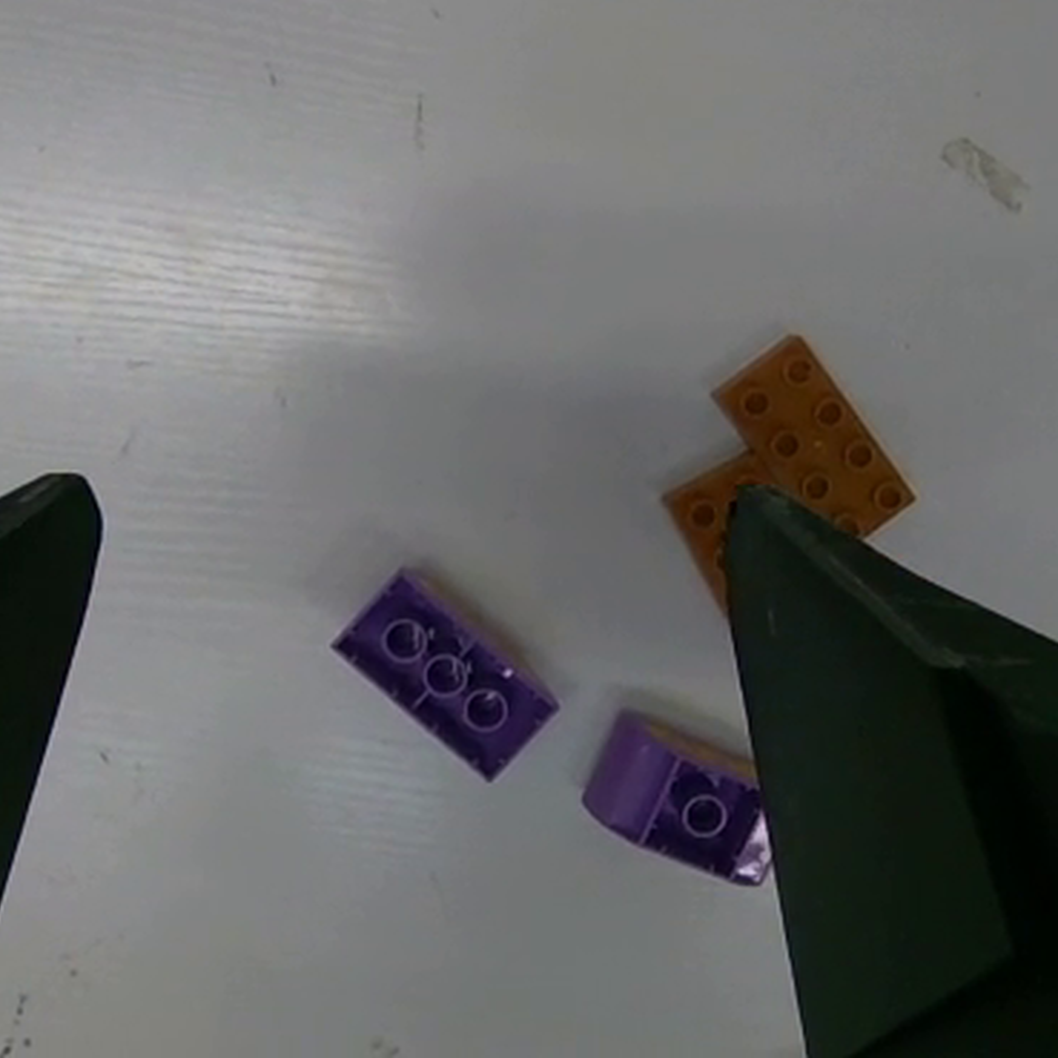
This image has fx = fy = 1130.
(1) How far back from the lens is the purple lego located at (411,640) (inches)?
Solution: It's roughly 13.2 in from the lens.
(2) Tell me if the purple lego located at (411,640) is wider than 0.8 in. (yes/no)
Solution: yes
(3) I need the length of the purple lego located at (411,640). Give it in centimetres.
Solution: 6.2 cm or so.
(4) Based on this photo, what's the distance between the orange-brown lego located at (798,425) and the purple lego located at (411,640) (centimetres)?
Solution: Just about 13.3 cm.
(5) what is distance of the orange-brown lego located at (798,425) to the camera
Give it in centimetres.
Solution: Around 34.0 cm.
